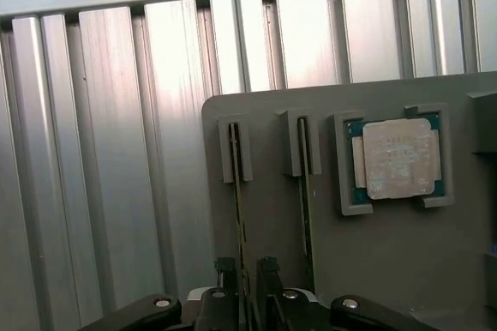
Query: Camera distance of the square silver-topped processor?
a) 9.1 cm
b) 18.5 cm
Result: b)
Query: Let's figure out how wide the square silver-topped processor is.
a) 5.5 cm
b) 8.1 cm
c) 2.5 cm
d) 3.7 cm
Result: d)
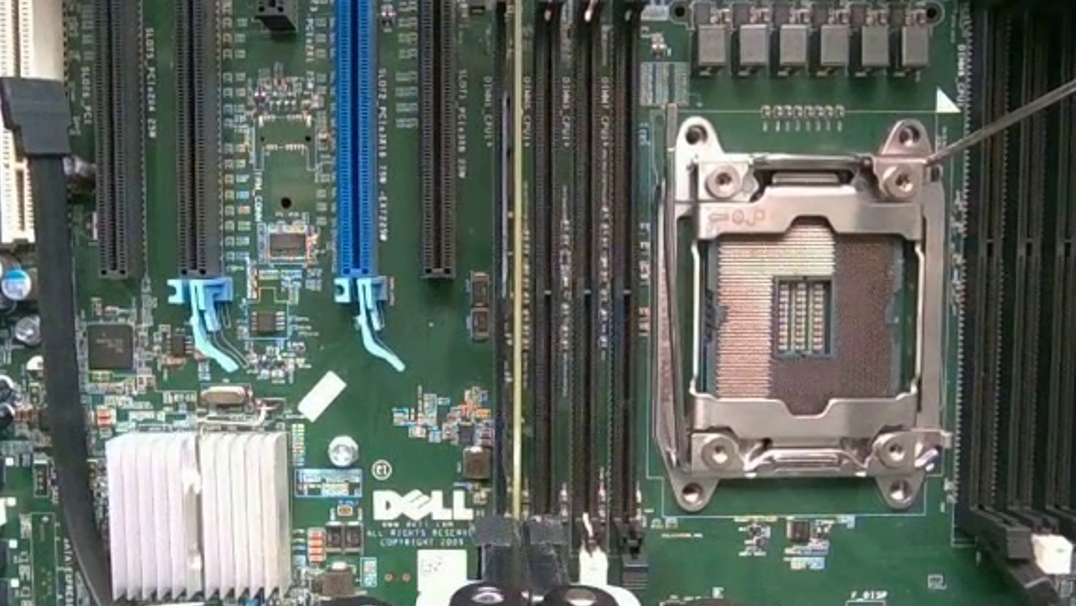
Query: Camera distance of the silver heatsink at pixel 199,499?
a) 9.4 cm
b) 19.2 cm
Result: b)
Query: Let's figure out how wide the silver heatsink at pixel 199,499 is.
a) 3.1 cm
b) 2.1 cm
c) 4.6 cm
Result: c)
